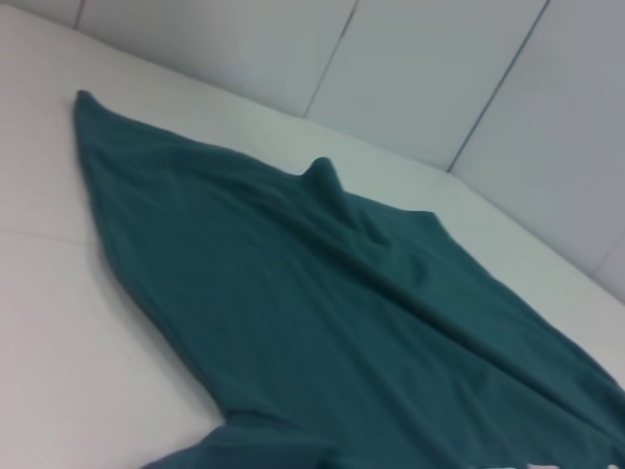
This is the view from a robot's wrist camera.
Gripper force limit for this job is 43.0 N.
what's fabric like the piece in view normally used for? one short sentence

Fabric like this is normally used to make clothing or to cover things.

depth from camera for pixel column 251, row 56

Approx. 97 centimeters

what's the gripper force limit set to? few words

43.0 N

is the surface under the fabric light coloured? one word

Yes

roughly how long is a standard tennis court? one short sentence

A standard tennis court is about 23.8 metres long.

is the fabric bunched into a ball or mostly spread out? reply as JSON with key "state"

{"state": "mostly spread out"}

